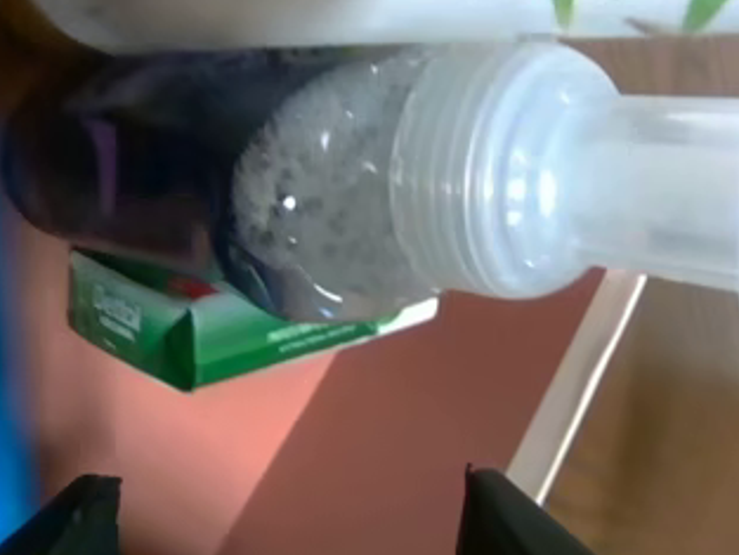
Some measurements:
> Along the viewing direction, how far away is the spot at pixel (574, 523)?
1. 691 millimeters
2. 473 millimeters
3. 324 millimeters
2
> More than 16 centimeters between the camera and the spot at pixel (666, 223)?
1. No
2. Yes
1
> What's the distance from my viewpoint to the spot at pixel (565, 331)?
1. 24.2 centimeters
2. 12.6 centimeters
1
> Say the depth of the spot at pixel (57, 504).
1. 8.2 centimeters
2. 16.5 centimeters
1
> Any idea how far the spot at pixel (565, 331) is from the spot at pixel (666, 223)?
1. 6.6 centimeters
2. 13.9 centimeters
2
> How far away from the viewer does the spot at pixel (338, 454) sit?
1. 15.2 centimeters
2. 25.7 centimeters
2
